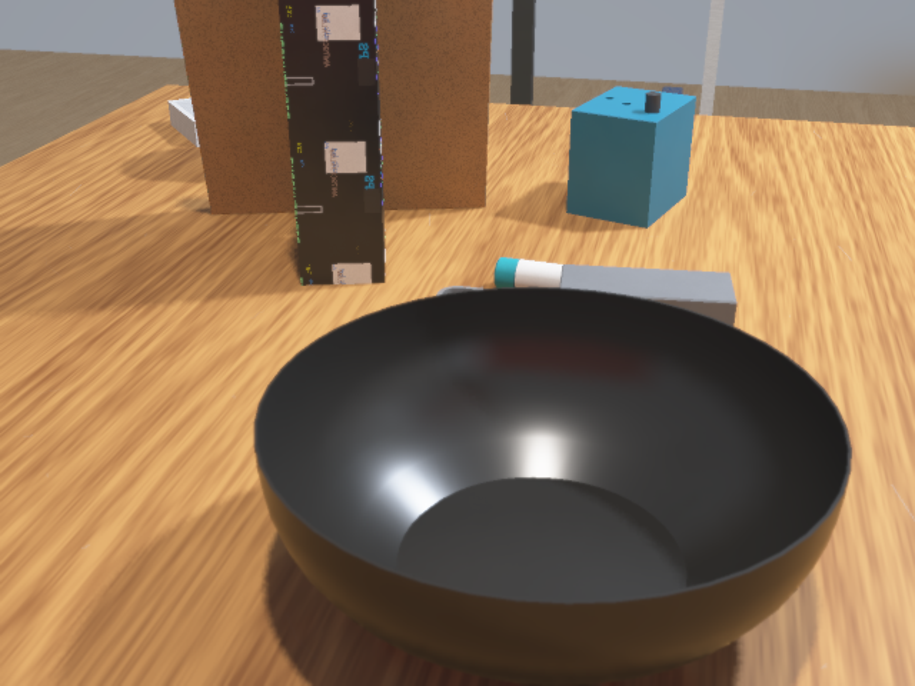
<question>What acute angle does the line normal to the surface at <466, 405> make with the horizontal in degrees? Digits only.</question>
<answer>42</answer>
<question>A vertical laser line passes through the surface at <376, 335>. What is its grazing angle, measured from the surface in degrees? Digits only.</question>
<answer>5</answer>
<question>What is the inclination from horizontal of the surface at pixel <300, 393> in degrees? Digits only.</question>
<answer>82</answer>
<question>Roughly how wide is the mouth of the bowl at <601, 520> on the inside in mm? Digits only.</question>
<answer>175</answer>
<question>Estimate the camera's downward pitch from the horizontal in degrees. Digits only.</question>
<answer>27</answer>
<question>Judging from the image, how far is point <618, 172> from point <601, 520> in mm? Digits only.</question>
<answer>308</answer>
